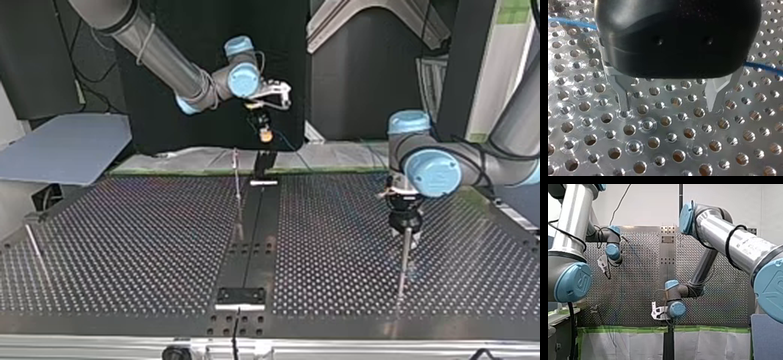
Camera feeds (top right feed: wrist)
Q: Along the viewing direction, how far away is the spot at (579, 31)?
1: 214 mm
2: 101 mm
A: 1
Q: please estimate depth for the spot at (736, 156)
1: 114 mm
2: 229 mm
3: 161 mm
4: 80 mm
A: 3
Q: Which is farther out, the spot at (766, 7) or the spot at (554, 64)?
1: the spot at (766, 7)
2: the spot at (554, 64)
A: 1
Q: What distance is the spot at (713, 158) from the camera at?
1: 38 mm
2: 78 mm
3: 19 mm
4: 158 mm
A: 4
